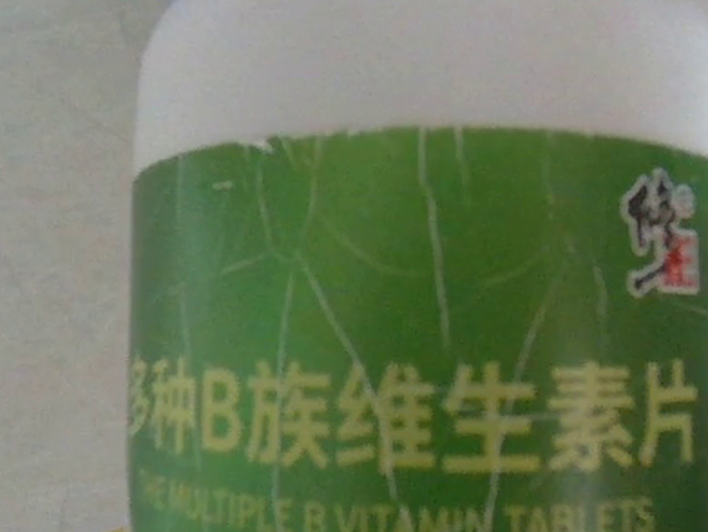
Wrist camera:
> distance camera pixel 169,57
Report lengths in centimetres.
~6.2 cm
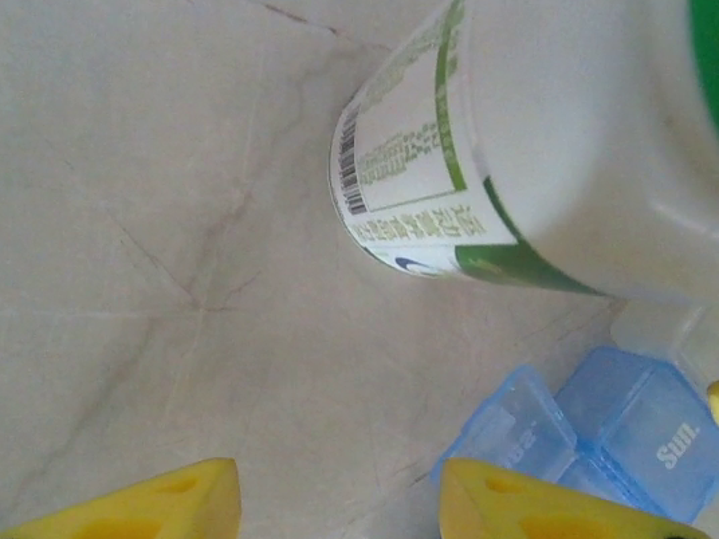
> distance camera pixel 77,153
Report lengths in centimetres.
~10.8 cm
